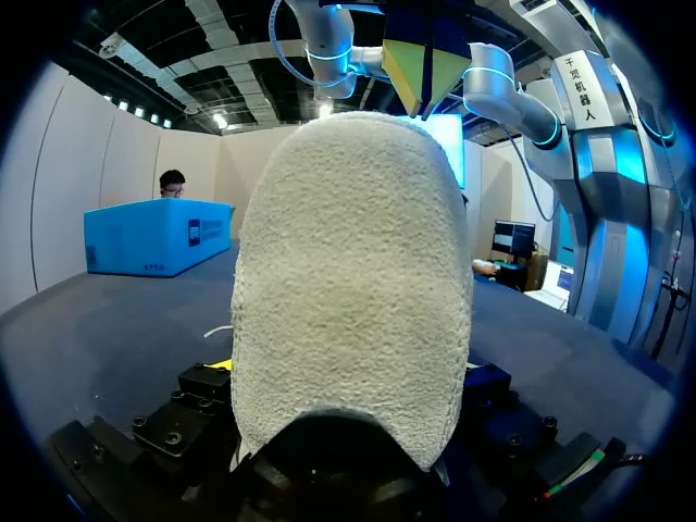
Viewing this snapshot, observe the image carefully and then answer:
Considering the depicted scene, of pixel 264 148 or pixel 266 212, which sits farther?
pixel 264 148

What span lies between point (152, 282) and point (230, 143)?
2622mm

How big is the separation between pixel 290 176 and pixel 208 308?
0.785 ft

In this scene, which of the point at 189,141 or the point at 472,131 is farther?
the point at 472,131

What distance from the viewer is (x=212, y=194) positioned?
2.28m

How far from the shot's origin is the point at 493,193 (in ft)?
7.43

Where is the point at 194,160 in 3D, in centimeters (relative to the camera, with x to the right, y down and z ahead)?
(-171.6, -119.8, 198.0)

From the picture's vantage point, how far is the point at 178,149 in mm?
1785

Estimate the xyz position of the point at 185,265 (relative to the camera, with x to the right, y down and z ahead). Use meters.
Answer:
(-0.317, -0.001, 0.375)

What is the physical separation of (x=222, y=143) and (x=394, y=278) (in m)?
3.00

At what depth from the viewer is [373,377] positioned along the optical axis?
49 millimetres

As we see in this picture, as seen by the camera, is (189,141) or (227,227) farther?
(189,141)

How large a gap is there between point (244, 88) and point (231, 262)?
516.4 centimetres

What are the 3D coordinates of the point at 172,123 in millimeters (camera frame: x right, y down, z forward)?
(-4264, -3513, 3583)

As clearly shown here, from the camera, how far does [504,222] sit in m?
2.09

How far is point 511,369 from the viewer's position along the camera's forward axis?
0.460ft

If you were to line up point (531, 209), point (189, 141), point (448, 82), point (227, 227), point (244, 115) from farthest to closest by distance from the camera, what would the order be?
point (244, 115) > point (531, 209) > point (189, 141) > point (227, 227) > point (448, 82)

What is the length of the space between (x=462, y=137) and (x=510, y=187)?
1.55m

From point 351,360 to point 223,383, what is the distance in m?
0.05

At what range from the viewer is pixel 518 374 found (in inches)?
5.17

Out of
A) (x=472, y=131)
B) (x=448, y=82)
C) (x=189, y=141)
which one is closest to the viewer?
(x=448, y=82)

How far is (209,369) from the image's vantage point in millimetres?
74

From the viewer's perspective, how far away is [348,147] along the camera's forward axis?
0.184ft
